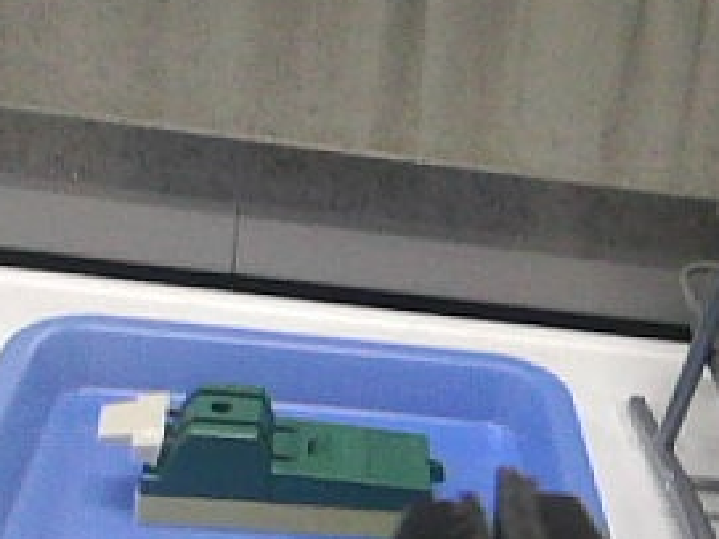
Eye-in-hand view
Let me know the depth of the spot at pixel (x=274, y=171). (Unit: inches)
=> 27.9 inches
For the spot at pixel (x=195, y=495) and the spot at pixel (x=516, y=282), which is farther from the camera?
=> The spot at pixel (x=516, y=282)
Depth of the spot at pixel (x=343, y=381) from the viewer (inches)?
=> 25.1 inches
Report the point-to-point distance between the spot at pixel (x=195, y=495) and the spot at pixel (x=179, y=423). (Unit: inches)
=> 1.2 inches
